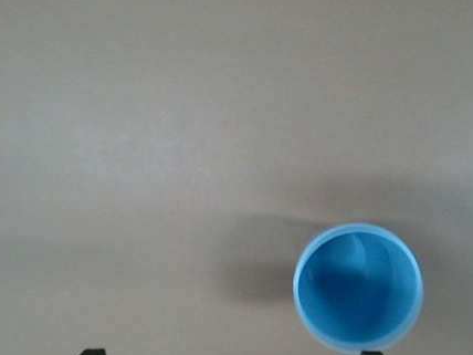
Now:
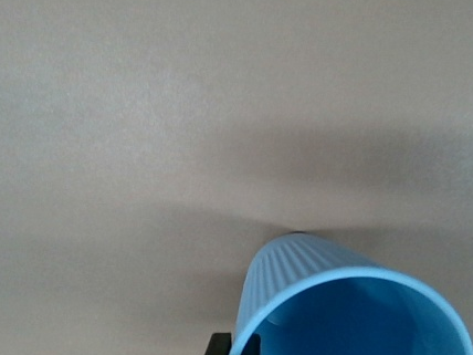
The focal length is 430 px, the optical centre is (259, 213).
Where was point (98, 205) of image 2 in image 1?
[202, 210]
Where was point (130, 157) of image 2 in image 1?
[222, 179]
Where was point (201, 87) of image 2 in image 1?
[266, 135]
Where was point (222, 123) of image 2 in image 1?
[279, 156]
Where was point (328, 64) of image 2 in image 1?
[343, 119]
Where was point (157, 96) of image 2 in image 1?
[239, 141]
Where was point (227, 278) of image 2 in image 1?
[283, 254]
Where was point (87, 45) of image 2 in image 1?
[197, 113]
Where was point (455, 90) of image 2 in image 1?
[423, 131]
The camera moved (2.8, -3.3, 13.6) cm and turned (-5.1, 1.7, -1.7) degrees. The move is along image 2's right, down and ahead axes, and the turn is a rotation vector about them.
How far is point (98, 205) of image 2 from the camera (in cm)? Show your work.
Match in image 1: (202, 210)
Lens distortion: small
With the camera's turn undone = (202, 210) rotated by (5.1, -1.7, 1.7) degrees = (189, 170)
Shift in x = 189 − 98 = 91 px
Pixels from centre = 189 − 259 = -70 px
Depth = (focal length × move right − pixels from centre × move ahead) ÷ shift = (430 × 2.8 − (-70) × 13.6) ÷ 91 = (1204 − (-952)) ÷ 91 = 2156 ÷ 91 = 23.7 cm
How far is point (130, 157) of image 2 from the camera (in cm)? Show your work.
Match in image 1: (222, 179)
Lens distortion: small
With the camera's turn undone = (222, 179) rotated by (5.1, -1.7, 1.7) degrees = (210, 139)
Shift in x = 210 − 130 = 80 px
Pixels from centre = 210 − 259 = -49 px
Depth = (focal length × move right − pixels from centre × move ahead) ÷ shift = (430 × 2.8 − (-49) × 13.6) ÷ 80 = (1204 − (-666.4)) ÷ 80 = 1870.4 ÷ 80 = 23.4 cm
